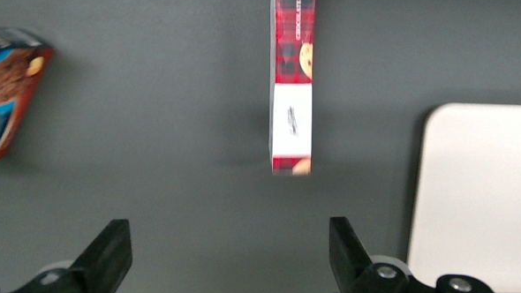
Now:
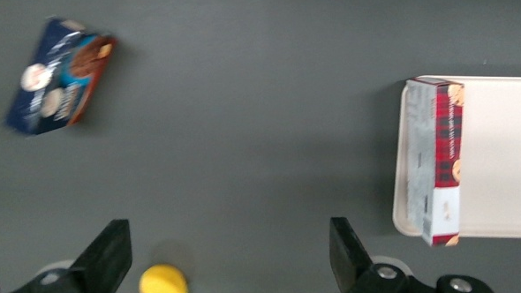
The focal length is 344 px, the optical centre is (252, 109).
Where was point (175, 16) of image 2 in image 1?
[135, 19]
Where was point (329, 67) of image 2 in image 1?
[337, 90]
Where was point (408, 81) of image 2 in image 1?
[433, 110]
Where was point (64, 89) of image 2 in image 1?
out of view
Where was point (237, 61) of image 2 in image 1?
[218, 81]
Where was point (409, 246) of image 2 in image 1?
hidden
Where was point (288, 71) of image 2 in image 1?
hidden
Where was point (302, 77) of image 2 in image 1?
hidden
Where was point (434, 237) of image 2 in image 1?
out of view
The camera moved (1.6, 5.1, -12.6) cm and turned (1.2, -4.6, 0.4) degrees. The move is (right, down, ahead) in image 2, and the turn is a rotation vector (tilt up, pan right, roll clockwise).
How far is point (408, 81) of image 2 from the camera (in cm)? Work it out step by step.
Same point in image 1: (433, 110)
Lens distortion: small
Corrected for the turn = (433, 110) rotated by (-1.2, 4.6, -0.4) degrees = (470, 116)
Disparity in x = 470 - 408 = 62 px
Pixels from centre = 470 - 252 = 218 px
Depth = (focal length · move right - pixels from centre · move ahead) / disparity = (344 · 1.6 - 218 · (-12.6)) / 62 = (550.4 - (-2746.8)) / 62 = 3297.2 / 62 = 53.2 cm
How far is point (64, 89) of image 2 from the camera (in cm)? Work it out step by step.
Same point in image 1: out of view, so can't triangulate
Estimated depth ≈ 47.8 cm
